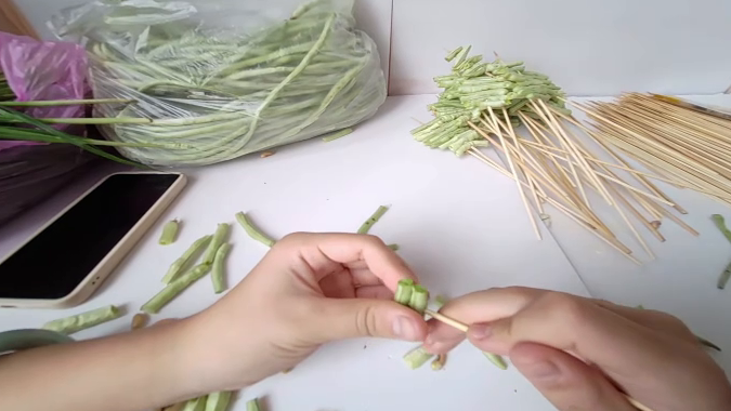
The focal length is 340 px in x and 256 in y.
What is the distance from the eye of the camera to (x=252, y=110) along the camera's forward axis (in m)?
0.310

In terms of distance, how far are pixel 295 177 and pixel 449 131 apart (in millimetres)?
181

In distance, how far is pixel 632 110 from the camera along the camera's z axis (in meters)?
0.425

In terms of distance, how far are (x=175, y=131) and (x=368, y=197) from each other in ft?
0.667

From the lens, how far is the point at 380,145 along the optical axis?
14.98 inches

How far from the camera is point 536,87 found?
310 millimetres

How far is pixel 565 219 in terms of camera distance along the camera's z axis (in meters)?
0.292

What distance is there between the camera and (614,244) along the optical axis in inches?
10.79

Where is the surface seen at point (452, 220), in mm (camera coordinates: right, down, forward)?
(71, 14, 290)

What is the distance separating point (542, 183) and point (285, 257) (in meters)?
0.251

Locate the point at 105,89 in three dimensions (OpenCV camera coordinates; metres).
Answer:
(-0.252, -0.149, 0.295)

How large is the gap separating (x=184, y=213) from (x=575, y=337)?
0.295 metres

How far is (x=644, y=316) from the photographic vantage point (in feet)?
0.438

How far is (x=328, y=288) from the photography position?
0.661 feet

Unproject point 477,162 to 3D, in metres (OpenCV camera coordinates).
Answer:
(0.117, -0.061, 0.349)

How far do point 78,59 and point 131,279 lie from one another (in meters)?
0.260

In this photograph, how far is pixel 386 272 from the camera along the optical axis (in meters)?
0.170
